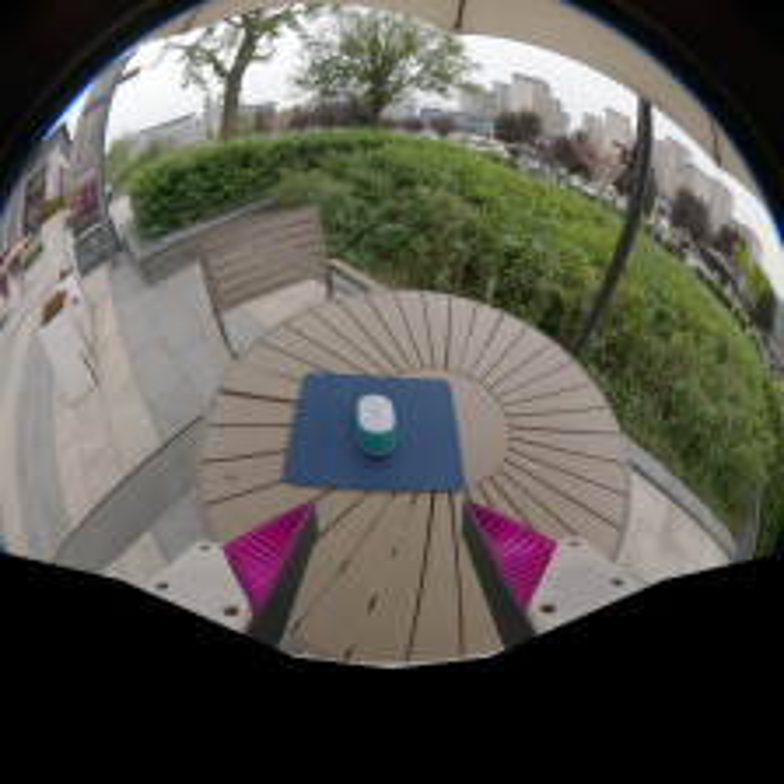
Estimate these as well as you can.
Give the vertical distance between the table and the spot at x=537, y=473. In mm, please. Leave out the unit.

0

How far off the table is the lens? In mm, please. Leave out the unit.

389

